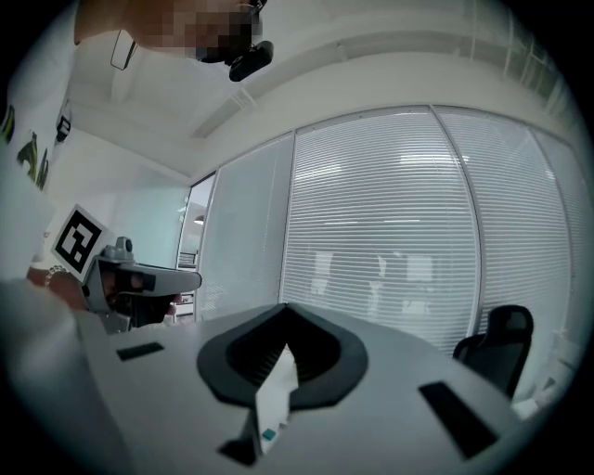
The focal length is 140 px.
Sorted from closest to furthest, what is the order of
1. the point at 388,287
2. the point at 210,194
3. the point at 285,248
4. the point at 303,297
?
the point at 388,287 < the point at 303,297 < the point at 285,248 < the point at 210,194

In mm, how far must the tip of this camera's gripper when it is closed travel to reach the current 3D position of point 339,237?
678

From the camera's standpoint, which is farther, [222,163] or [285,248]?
[222,163]

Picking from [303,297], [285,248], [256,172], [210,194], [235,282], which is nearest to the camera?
[303,297]

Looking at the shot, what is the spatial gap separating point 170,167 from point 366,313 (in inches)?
115.36

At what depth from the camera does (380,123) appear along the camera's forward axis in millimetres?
706

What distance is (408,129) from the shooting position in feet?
1.996

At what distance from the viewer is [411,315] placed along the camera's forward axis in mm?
485

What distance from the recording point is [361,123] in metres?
0.776

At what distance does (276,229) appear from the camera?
949 millimetres

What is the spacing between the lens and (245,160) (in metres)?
1.304

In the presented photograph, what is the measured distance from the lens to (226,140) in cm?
163.2

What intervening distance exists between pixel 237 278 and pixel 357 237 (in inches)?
35.98

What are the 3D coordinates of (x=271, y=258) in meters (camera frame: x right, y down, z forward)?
(-0.151, 0.153, 0.921)

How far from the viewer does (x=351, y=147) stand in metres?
0.790

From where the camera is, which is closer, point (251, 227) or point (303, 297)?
point (303, 297)

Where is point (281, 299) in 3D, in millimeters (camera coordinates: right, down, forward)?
(-78, 400, 833)

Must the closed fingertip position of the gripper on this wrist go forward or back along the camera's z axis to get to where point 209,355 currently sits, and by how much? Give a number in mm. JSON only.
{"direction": "back", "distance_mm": 62}

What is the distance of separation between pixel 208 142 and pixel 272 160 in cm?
190.0

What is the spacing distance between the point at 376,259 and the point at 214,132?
9.906 feet

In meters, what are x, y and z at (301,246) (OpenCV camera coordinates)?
(0.042, 0.065, 0.839)

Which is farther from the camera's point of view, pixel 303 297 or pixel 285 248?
pixel 285 248

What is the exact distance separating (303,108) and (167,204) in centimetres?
222.4

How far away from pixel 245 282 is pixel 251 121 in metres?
1.858

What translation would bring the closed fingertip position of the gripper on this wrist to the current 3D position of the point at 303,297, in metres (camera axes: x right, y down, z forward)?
(0.058, 0.304, 0.663)

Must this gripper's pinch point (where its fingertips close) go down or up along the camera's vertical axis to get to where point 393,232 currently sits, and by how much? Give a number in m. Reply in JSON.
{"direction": "up", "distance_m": 0.068}

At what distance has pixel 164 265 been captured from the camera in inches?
64.01
